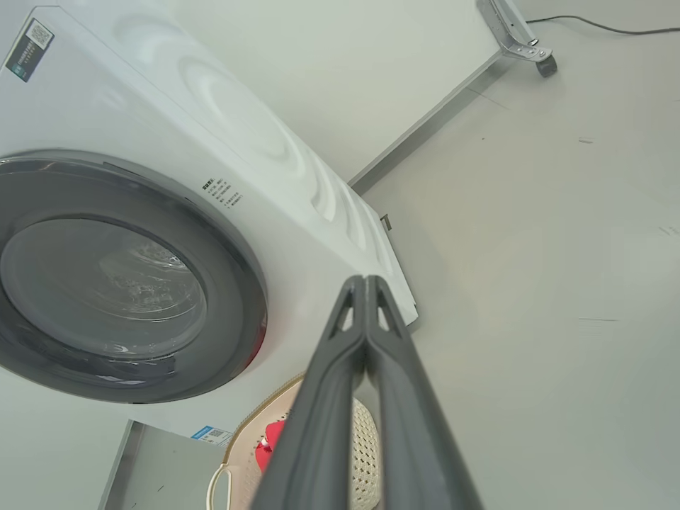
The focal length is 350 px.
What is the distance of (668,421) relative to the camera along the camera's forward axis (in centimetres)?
35.0

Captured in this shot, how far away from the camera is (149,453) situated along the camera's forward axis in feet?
4.138

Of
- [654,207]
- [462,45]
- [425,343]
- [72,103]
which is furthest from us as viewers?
[462,45]

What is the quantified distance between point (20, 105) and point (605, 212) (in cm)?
76.8

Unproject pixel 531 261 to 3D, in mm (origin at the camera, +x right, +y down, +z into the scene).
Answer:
(325, 12, 586)

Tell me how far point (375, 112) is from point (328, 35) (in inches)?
9.62

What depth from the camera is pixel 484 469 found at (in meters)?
0.456

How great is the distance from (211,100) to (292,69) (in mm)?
493

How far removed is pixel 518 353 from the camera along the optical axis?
0.513 meters

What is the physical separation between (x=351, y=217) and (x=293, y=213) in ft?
0.820

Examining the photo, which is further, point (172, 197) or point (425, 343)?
point (425, 343)

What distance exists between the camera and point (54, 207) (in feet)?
1.328

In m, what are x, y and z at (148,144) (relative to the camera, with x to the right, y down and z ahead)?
(-0.230, -0.132, 0.419)

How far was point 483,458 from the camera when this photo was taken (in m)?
0.464

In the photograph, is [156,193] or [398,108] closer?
[156,193]

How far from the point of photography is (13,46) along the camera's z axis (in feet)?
0.991

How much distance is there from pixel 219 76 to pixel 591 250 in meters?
0.699

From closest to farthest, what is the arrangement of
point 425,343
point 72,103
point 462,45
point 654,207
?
point 72,103 → point 654,207 → point 425,343 → point 462,45

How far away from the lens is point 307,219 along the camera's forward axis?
1.729 ft

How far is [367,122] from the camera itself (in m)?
1.060

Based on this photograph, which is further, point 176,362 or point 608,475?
point 176,362

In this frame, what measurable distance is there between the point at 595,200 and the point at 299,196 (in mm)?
490

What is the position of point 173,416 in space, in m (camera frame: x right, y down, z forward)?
(-0.354, 0.342, 0.743)
